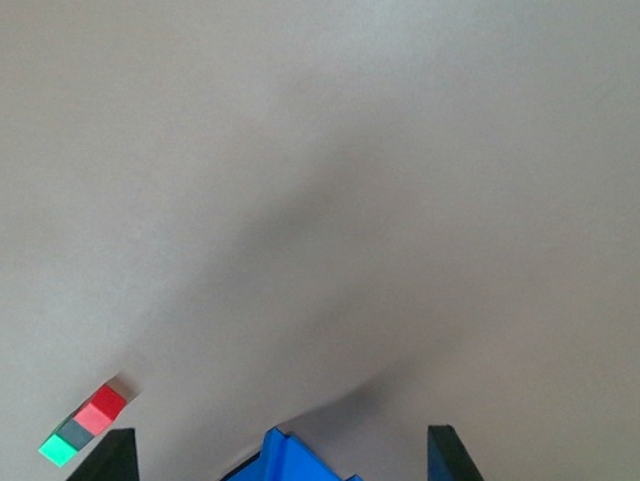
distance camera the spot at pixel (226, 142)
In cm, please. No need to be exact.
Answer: 47 cm
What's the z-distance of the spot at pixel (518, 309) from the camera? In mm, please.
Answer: 511 mm
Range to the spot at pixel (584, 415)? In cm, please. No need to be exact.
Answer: 55 cm
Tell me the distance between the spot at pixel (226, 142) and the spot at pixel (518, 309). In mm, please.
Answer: 341 mm
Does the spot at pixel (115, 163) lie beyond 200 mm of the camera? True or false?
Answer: True
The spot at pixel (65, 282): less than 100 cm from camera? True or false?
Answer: True
